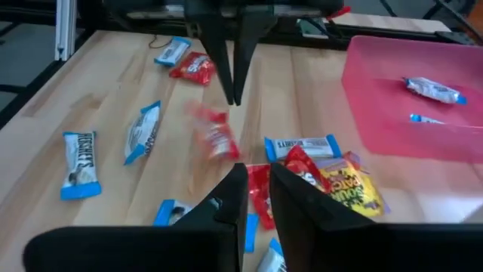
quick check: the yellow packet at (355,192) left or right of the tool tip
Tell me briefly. Right for the yellow packet at (355,192).
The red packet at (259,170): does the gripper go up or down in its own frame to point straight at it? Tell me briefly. Move the gripper down.
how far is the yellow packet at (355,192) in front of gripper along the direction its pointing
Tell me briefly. Still 4.7 inches.
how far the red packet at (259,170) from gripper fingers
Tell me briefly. Distance is 6.5 inches.
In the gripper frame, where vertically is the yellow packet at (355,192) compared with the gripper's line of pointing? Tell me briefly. Estimate: 3.5 inches down.
